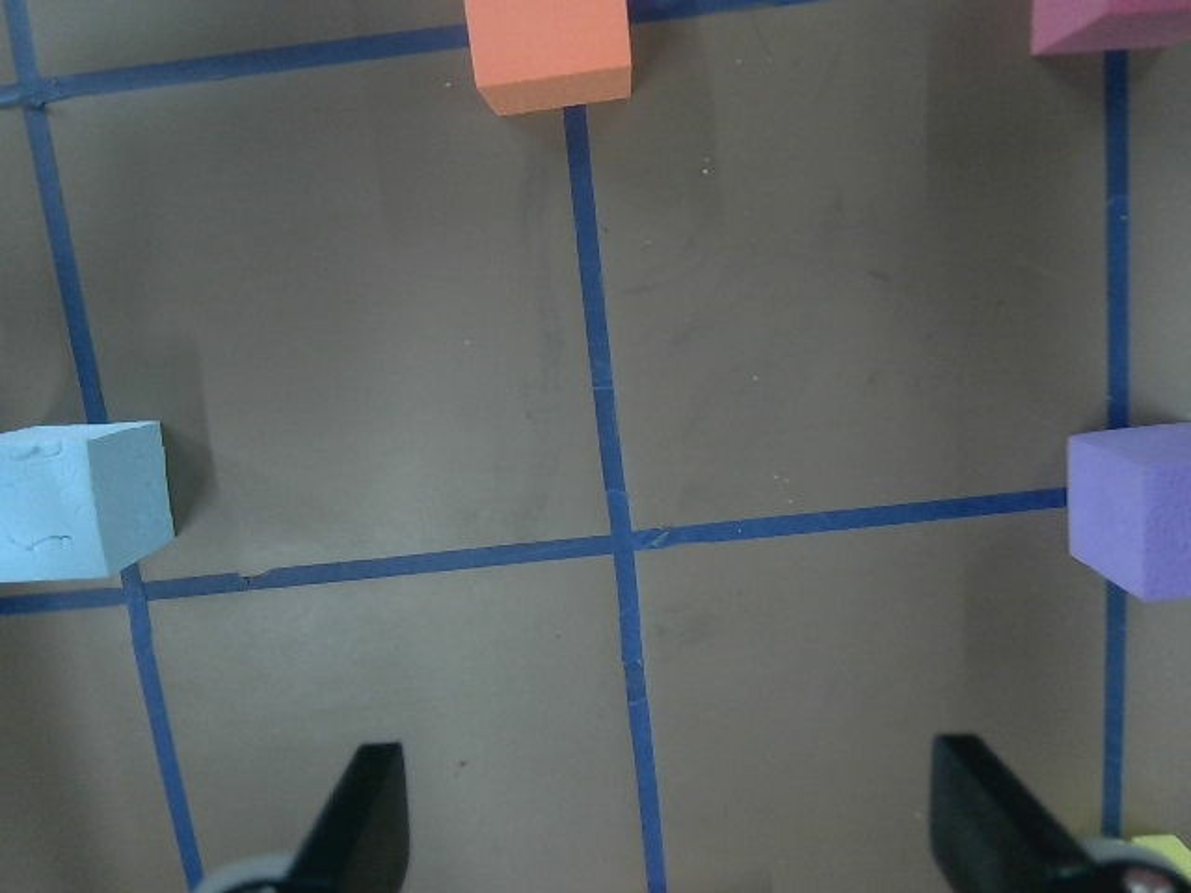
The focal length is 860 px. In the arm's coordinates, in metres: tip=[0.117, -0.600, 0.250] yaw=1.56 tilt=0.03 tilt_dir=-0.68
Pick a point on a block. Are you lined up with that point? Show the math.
Block: pixel (84, 501)
Going straight down, the gripper lands at: (637, 502)
Offset right in the picture: about -0.232 m
Offset up in the picture: about 0.015 m
Picture right, in the arm's axes = (cos(yaw), sin(yaw)) = (cos(1.56), sin(1.56)) = (0.011, 1.000)
Picture up, in the arm's axes = (-sin(yaw), cos(yaw)) = (-1.000, 0.011)
Move = offset right * picture right + offset up * picture up = -0.232 * (0.011, 1.000) + 0.015 * (-1.000, 0.011) = (-0.018, -0.232) m
Target = tip + move = (0.117, -0.600) + (-0.018, -0.232) = (0.099, -0.832) m
Length of the move = sqrt((-0.018)^2 + (-0.232)^2) = 0.233 m
Lined up (within 0.02 m)? 0.233 >= 0.02, so no
